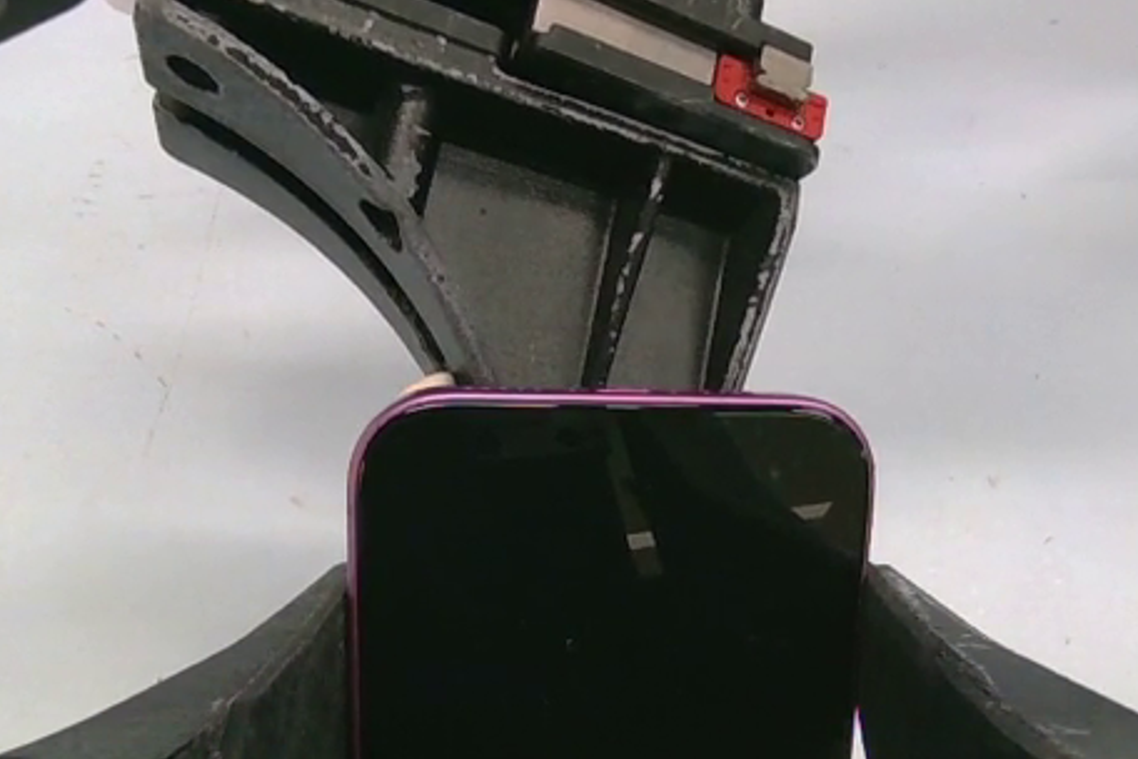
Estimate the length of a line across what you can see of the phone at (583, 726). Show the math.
Physical size ≈ 6.9 cm
Edges: (355, 726), (852, 726)
Apparent size = 852 - 355 = 497 px
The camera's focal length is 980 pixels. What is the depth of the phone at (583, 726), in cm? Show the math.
Distance = focal length · physical size / apparent size = 980 · 6.9 / 497 = 13.6 cm
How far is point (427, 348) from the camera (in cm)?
16.3
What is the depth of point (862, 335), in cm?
34.1
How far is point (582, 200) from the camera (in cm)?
16.0
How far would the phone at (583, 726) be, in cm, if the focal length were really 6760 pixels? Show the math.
Distance = focal length · physical size / apparent size = 6760 · 6.9 / 497 = 93.9 cm
